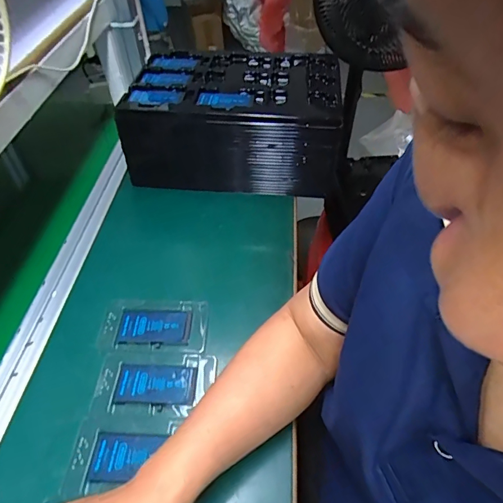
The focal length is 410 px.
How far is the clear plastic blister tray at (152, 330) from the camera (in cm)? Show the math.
Endpoints: (101, 325), (206, 327)
True size ≈ 12.9 cm
Size in the image = sqrt((206 - 101)^2 + (327 - 325)^2) = 105 px
Distance = focal length * true size / size in the image = 410 * 12.9 / 105 = 50.4 cm
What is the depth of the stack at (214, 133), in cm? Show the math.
Endpoints: (114, 116), (343, 123)
True size ≈ 39.5 cm
Size in the image = sqrt((343 - 114)^2 + (123 - 116)^2) = 229 px
Distance = focal length * true size / size in the image = 410 * 39.5 / 229 = 70.7 cm
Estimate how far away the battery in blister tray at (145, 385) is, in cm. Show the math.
Endpoints: (98, 377), (212, 383)
True size ≈ 12.6 cm
Size in the image = sqrt((212 - 98)^2 + (383 - 377)^2) = 114 px
Distance = focal length * true size / size in the image = 410 * 12.6 / 114 = 45.3 cm
